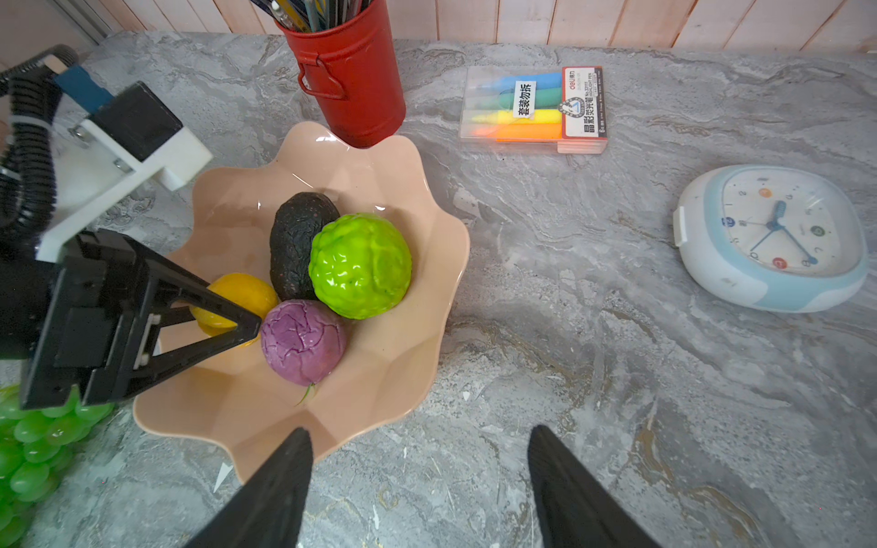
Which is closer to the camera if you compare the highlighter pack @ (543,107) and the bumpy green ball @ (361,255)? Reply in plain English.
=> The bumpy green ball is nearer.
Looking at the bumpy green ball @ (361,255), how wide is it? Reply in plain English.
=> The bumpy green ball @ (361,255): about 7 centimetres.
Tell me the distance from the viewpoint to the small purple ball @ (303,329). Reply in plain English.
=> I'd estimate 21 centimetres.
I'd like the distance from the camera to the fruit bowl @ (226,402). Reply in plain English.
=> 22 centimetres.
